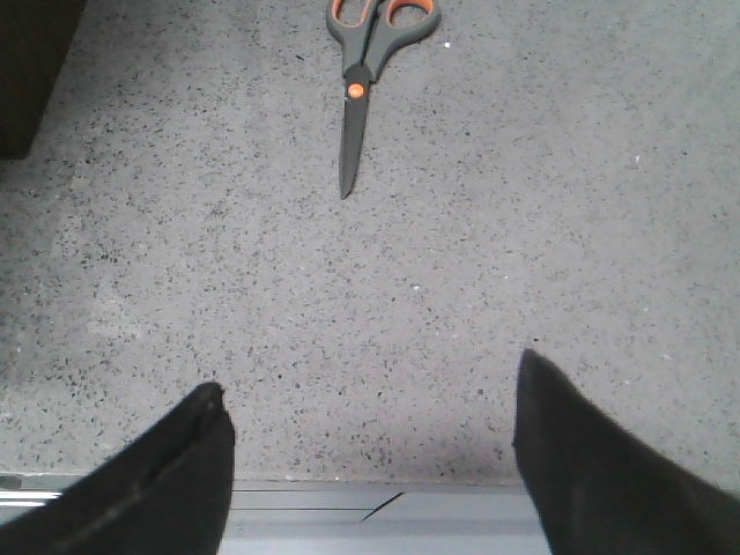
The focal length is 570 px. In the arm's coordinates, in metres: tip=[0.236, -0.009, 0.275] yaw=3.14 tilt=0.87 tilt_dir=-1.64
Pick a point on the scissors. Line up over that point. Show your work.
Scissors: pixel (368, 41)
Going straight down, the gripper lands at: (352, 511)
Gap right in the picture ≈ 0.012 m
Gap up in the picture ≈ 0.299 m
Picture right, in the arm's axes = (cos(yaw), sin(yaw)) = (cos(3.14), sin(3.14)) = (-1.000, 0.002)
Picture up, in the arm's axes = (-sin(yaw), cos(yaw)) = (-0.002, -1.000)
Move = gap right * picture right + gap up * picture up = 0.012 * (-1.000, 0.002) + 0.299 * (-0.002, -1.000) = (-0.013, -0.299) m
Target = tip + move = (0.236, -0.009) + (-0.013, -0.299) = (0.223, -0.308) m
Length of the move = sqrt((-0.013)^2 + (-0.299)^2) = 0.299 m
Lined up to begin with (within 0.02 m)? 0.299 >= 0.02, so no
